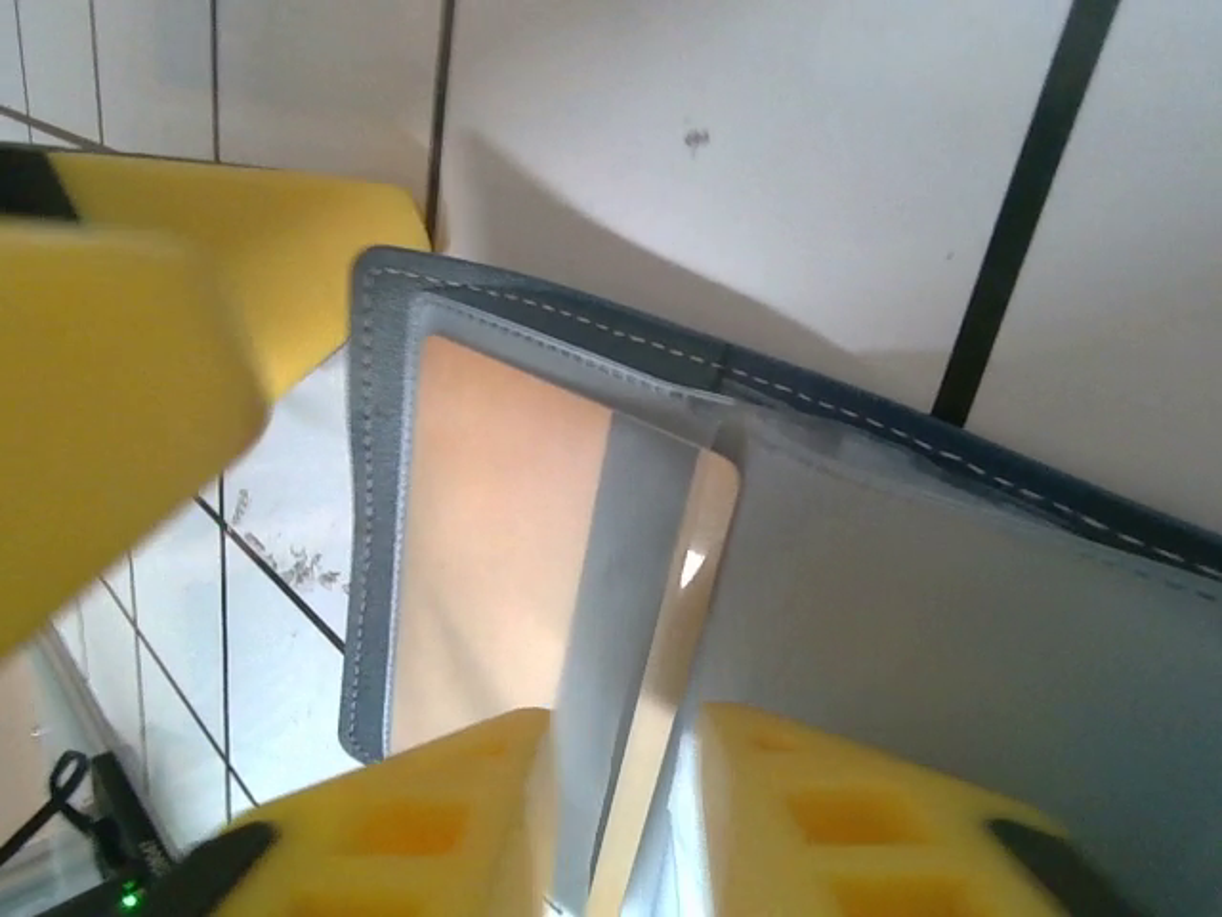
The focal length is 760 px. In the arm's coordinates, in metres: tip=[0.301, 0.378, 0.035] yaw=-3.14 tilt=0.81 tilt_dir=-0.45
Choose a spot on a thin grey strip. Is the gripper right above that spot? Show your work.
Thin grey strip: at (621, 631)
Spot straight below the gripper: (691, 709)
Error right in the picture ≈ -0.011 m
Error up in the picture ≈ 0.009 m
Picture right, in the arm's axes = (cos(yaw), sin(yaw)) = (cos(-3.14), sin(-3.14)) = (-1.000, -0.002)
Picture up, in the arm's axes = (-sin(yaw), cos(yaw)) = (0.002, -1.000)
Move = error right × picture right + error up × picture up = -0.011 × (-1.000, -0.002) + 0.009 × (0.002, -1.000) = (0.011, -0.009) m
Target = tip + move = (0.301, 0.378) + (0.011, -0.009) = (0.312, 0.369) m
Distance to move = √(0.011² + (-0.009)²) = 0.014 m
Lined up (within 0.02 m)? 0.014 < 0.02, so yes
